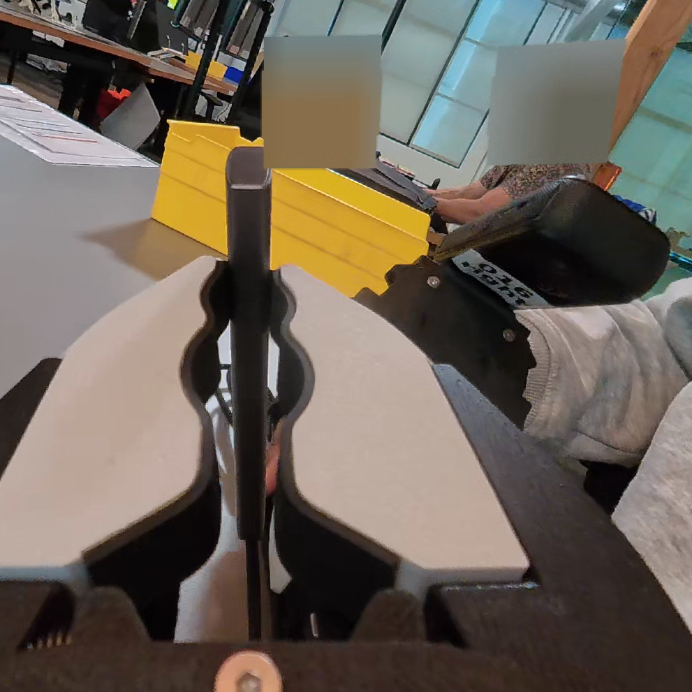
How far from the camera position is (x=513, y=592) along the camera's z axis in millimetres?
67

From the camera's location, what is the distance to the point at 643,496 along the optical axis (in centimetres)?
32.5

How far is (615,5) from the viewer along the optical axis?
476.4cm

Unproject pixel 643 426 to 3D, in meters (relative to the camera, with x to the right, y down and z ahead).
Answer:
(0.181, 0.048, 0.399)

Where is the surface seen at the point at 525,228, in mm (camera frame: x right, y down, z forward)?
(55, -39, 191)

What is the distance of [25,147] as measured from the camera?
0.582 metres

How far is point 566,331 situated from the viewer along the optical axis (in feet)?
1.240

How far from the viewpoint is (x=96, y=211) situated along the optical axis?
511 mm

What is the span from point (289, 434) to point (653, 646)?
0.046 m

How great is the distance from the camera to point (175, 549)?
6.9 centimetres

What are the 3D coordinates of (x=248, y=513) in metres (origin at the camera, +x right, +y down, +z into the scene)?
(-0.032, 0.049, 0.169)

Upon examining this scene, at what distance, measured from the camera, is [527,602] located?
0.066m

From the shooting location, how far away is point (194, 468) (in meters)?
0.074
